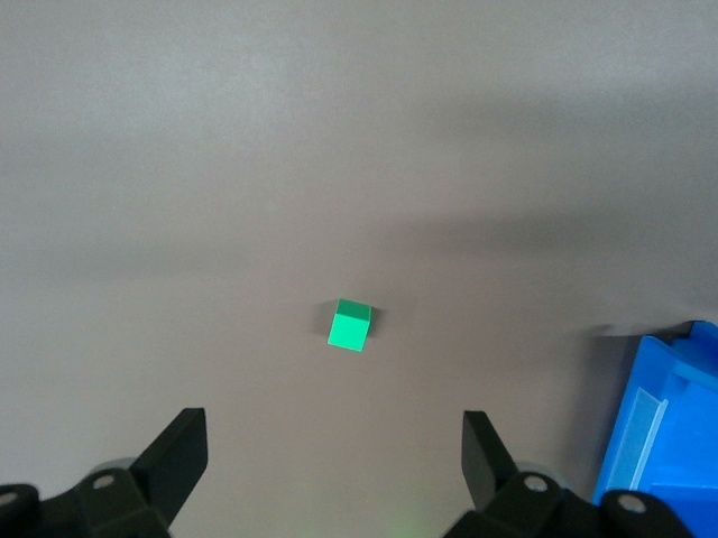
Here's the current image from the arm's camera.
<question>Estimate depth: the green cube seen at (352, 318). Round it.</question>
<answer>42 cm.</answer>
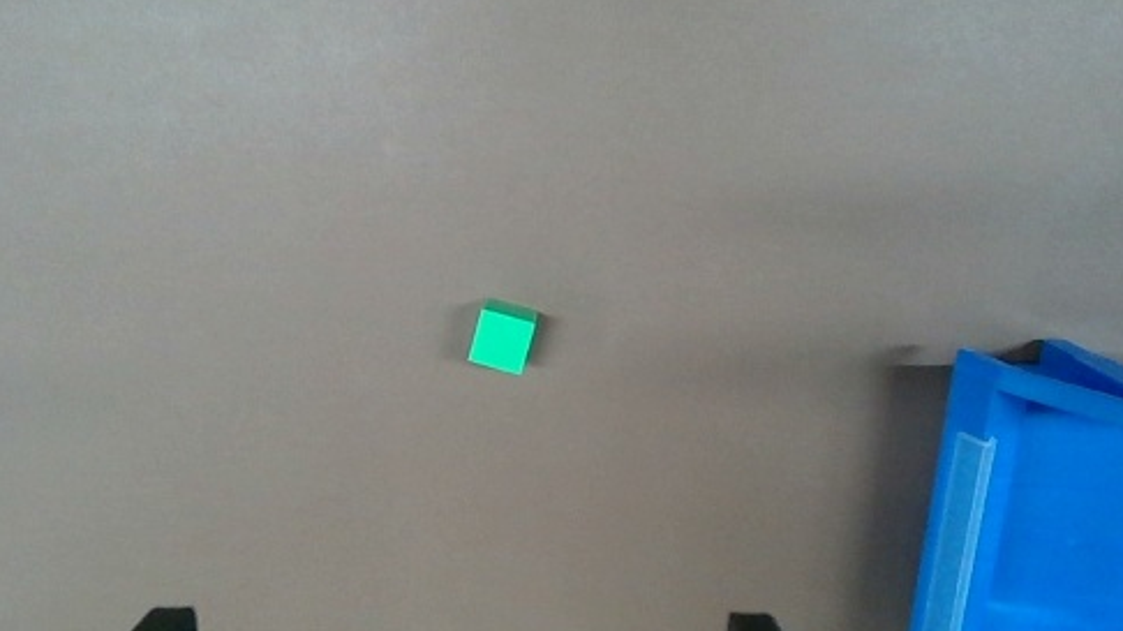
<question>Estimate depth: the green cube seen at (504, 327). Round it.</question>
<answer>56 cm.</answer>
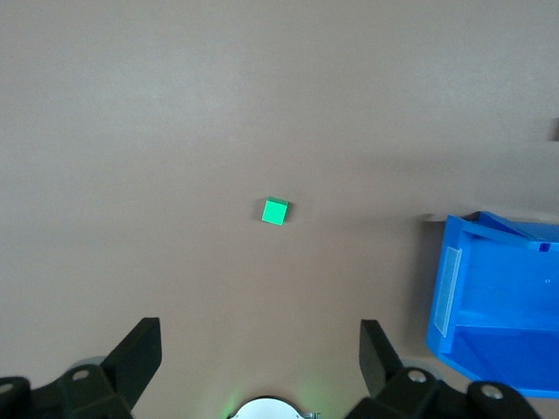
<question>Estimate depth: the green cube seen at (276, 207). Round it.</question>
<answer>56 cm.</answer>
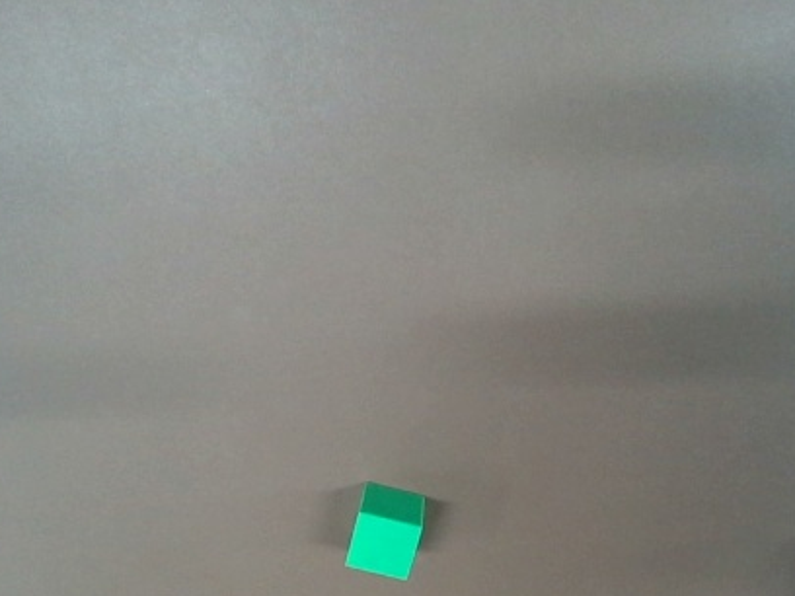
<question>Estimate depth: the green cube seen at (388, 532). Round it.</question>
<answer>40 cm.</answer>
